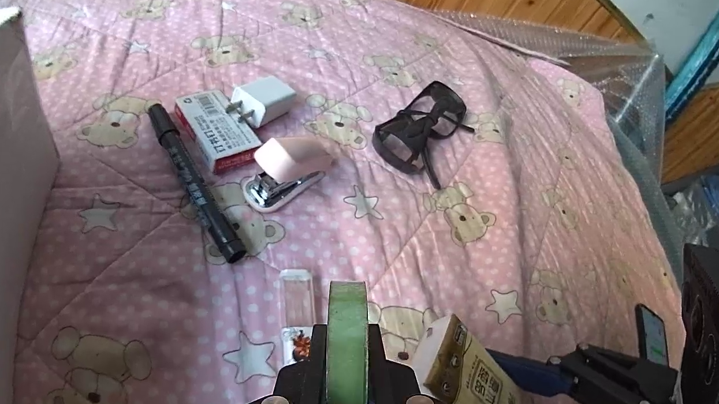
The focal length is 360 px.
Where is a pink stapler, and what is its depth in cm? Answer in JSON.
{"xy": [283, 175], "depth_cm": 19.5}
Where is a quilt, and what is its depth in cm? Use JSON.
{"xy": [462, 218], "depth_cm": 27.4}
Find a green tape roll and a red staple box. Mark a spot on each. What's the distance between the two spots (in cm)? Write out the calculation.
Green tape roll: pixel (346, 322), depth ≈ 9.2 cm
Red staple box: pixel (214, 131), depth ≈ 21.5 cm
Gap in the image plane ≈ 12.6 cm
Depth gap = 21.5 − 9.2 = 12.3 cm
Total distance = √(gap in the image plane² + depth gap²) = √(12.6² + 12.3²) = 17.6 cm
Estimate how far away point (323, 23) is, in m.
0.359
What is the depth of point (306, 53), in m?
0.316
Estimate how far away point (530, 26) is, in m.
0.507
